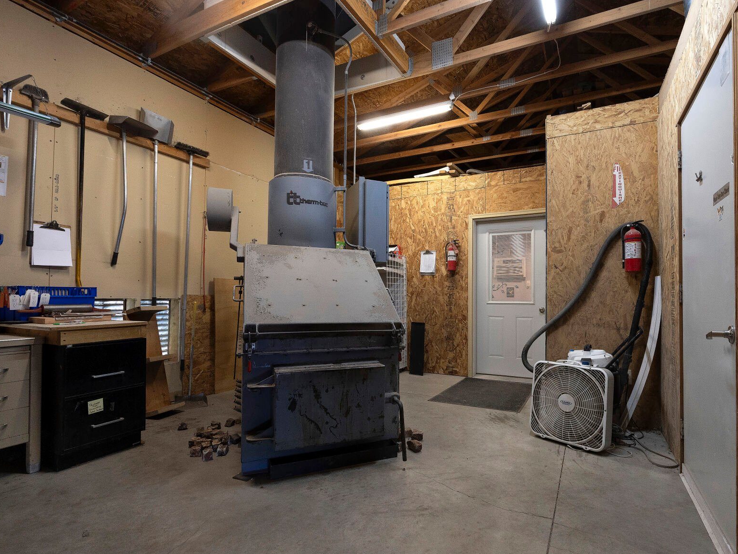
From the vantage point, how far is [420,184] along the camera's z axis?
19.1ft

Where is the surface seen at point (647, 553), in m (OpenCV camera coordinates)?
(1.14, 1.13, 1.63)

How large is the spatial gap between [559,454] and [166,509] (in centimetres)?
239

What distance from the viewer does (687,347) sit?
2.25m

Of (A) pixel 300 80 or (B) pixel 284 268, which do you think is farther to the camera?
(A) pixel 300 80

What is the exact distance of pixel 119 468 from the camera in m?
2.45

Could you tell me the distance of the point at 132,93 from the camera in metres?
3.64

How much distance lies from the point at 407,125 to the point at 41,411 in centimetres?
495

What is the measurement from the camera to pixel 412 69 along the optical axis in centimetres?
378

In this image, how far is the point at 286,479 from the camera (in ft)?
7.62

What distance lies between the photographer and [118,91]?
3529 millimetres

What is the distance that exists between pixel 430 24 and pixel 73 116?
3180 mm

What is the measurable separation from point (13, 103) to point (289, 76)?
191 cm

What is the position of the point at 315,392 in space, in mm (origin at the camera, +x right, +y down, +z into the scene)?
(-296, 640, 2245)

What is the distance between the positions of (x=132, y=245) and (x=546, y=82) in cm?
491

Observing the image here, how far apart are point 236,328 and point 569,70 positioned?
4.33 meters

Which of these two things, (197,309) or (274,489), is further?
(197,309)

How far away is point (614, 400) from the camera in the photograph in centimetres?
284

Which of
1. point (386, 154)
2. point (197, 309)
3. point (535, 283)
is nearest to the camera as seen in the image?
point (197, 309)

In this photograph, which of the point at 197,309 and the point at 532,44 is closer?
the point at 532,44

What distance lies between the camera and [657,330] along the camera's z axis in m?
2.96

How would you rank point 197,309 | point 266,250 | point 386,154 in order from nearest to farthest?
point 266,250 < point 197,309 < point 386,154

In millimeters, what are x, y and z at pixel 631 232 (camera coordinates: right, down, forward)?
(2095, -356, 3156)
